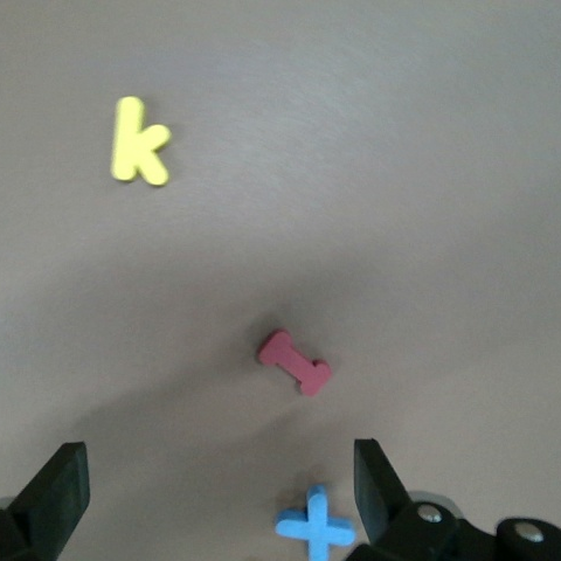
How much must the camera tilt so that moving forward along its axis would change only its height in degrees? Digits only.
10

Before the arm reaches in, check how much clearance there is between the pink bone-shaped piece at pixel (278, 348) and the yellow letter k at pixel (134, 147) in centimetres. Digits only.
7.9

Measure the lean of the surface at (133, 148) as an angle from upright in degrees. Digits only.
86

